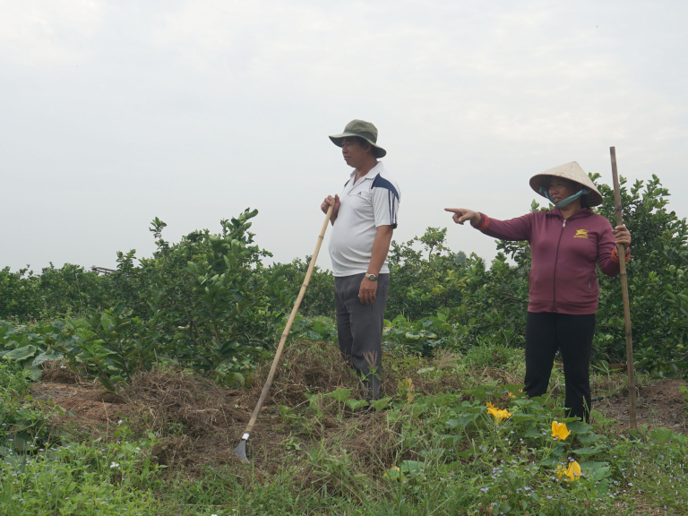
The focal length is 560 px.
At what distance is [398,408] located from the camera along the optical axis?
370 cm

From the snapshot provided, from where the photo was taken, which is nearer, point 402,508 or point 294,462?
point 402,508

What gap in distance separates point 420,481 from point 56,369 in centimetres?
353

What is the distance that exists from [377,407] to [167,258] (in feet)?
9.34

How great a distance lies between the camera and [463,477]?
9.52 feet

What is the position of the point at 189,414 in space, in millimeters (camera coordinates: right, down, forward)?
(-1042, 1054, 3769)

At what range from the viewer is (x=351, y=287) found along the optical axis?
4115mm

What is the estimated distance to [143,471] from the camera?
2.99m

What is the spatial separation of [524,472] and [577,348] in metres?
1.17

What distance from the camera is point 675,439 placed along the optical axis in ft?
11.5

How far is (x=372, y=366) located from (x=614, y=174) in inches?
88.2

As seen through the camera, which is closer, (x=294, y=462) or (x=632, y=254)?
(x=294, y=462)

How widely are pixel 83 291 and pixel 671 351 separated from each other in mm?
10968

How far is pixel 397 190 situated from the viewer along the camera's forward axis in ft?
13.6

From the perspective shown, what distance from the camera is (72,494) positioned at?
8.90 ft

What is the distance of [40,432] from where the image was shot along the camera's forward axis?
3.34 meters

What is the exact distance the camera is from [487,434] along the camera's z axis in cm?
334

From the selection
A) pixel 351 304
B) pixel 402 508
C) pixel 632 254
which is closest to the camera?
pixel 402 508

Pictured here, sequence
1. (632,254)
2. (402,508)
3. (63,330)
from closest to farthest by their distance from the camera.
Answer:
(402,508) → (63,330) → (632,254)

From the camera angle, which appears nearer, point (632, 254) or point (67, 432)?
point (67, 432)

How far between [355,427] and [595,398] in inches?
114

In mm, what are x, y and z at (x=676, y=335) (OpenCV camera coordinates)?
(3186, 742, 5431)

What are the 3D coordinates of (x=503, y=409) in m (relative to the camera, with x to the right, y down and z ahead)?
(0.99, 0.94, 3.50)
